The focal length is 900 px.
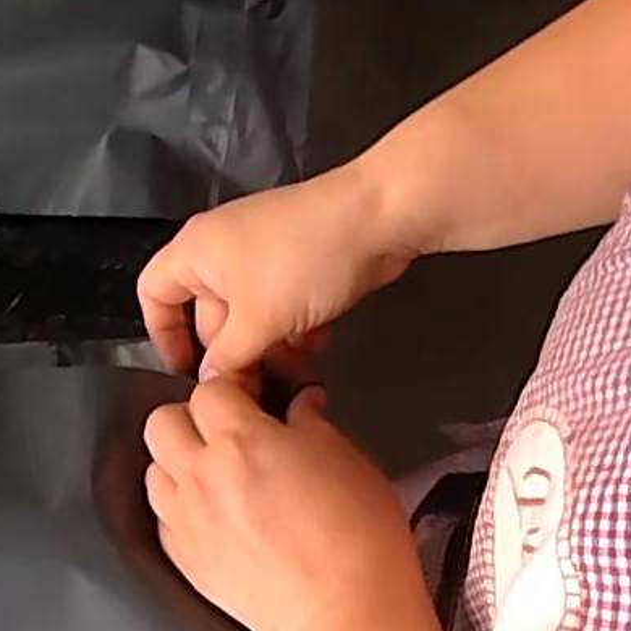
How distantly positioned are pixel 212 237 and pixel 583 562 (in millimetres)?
220

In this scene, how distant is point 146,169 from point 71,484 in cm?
18.7

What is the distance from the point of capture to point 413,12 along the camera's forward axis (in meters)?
1.35

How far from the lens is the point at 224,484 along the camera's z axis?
1.118 feet

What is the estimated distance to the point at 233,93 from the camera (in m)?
0.47

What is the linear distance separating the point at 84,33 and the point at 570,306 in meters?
0.29

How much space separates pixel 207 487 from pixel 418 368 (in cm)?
46.2

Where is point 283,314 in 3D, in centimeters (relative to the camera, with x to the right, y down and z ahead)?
(-1.4, 0.0, 37.5)

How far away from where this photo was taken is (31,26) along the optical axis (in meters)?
0.45

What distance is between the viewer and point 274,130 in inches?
19.21

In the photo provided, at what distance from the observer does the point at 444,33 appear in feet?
4.52

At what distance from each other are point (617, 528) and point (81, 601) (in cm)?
22.4

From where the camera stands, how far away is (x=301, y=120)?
49.1cm

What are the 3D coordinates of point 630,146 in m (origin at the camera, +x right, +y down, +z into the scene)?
(0.115, -0.062, 0.355)

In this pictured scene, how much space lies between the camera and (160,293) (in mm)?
421

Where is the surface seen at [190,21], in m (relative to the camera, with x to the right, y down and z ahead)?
(-0.065, -0.149, 0.459)

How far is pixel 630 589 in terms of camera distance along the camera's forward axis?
21.7cm

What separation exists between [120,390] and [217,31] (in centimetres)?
19.2
